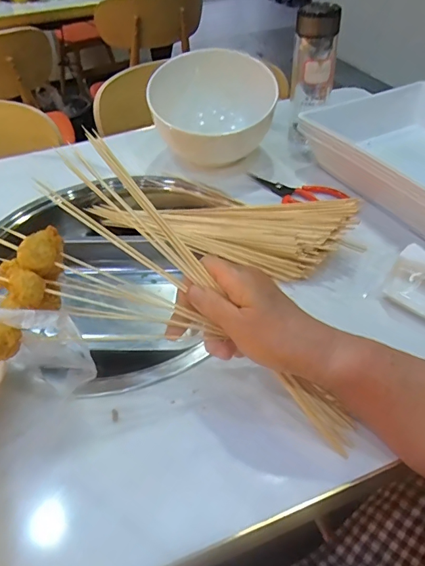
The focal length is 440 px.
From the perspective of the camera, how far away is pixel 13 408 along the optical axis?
405mm

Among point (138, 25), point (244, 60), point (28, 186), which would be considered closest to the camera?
point (244, 60)

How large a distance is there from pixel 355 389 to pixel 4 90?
1.283 metres

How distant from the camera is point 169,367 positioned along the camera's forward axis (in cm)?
44.8

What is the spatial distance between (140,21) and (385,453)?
1496 millimetres

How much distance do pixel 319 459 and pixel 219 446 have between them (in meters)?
0.083

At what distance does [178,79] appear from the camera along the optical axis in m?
0.674

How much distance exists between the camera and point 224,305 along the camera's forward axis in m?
0.358

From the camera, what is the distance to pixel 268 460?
369 millimetres

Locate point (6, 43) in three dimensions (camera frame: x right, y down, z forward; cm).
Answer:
(-55.1, -64.4, 116.7)

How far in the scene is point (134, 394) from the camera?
424 millimetres

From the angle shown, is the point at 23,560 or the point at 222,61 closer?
the point at 23,560

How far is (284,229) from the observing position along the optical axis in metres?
0.537

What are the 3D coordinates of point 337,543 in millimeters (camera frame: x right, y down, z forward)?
(162, 338, 588)

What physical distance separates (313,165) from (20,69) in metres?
0.990

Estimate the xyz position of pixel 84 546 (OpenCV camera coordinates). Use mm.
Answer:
(-95, 195, 336)

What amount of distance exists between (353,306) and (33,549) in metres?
0.370

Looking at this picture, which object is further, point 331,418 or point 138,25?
point 138,25

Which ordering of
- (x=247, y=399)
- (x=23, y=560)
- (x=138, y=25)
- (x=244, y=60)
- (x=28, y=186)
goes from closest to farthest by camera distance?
(x=23, y=560) → (x=247, y=399) → (x=244, y=60) → (x=28, y=186) → (x=138, y=25)

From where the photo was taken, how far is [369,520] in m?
0.588

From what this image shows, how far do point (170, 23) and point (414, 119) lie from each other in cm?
110.3

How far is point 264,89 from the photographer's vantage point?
2.273ft

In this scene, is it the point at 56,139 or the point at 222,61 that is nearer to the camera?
the point at 222,61
